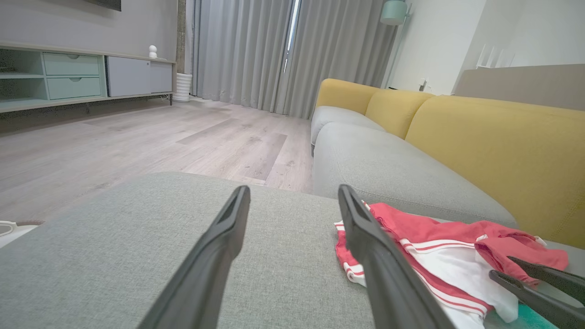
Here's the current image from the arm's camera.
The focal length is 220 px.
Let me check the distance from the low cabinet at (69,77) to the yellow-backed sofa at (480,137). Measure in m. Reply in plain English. Roughly 2.393 meters in a straight line.
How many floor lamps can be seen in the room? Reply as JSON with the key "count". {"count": 1}
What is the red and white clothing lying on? It is lying on the grey seat of the sofa.
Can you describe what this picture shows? A living room seen from a gripper's viewpoint, with a yellow and grey sofa holding a crumpled red and white garment, a low cabinet on the left, a pale wood floor and grey curtains at the back.
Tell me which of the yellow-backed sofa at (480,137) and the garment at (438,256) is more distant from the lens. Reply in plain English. The yellow-backed sofa, it's more distant.
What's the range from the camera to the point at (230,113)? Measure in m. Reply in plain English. The depth is 2.919 meters.
